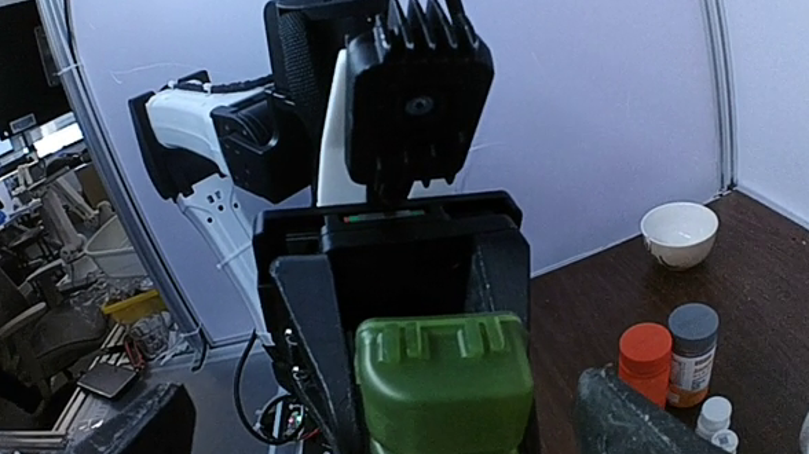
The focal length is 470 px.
[request] Relative to the small white bottle @ column 716, row 413, is steering to the left a move away from or toward it?
[reply] away from
[request] If the goal is to get the small white bottle @ column 716, row 413 farther from the photo's vertical midline, should I tap its left or right side?
[reply] left
